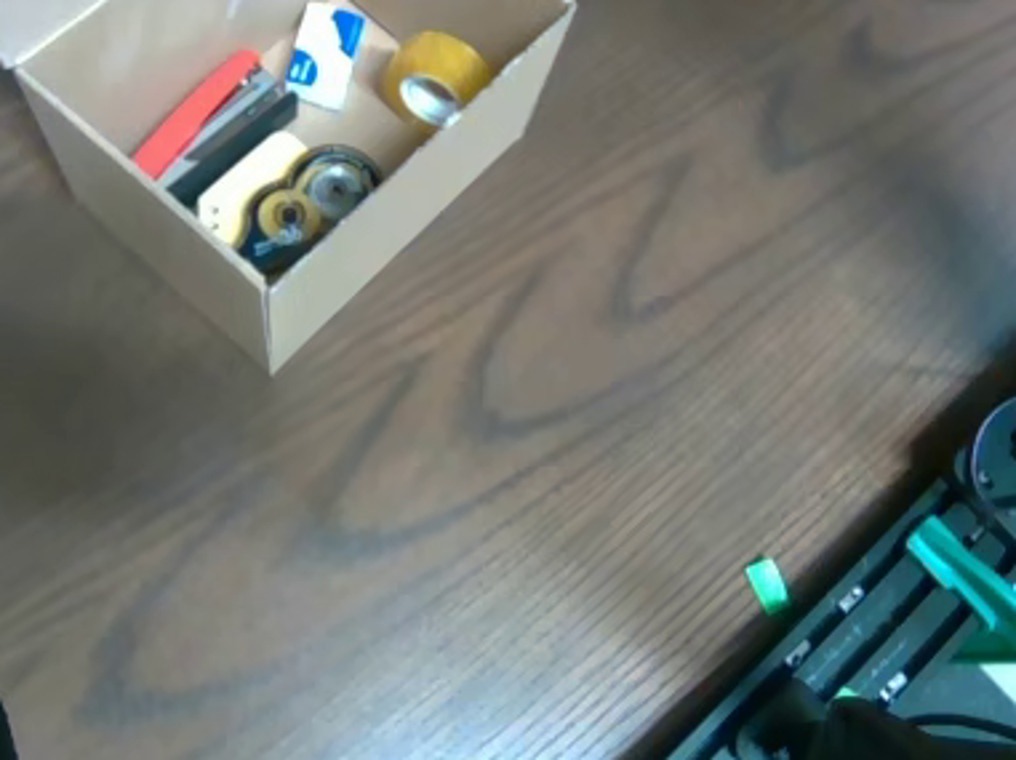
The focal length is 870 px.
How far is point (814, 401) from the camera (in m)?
0.444
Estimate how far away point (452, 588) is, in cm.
39.8
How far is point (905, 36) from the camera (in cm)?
51.6
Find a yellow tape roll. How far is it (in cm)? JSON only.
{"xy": [436, 73], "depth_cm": 41.1}
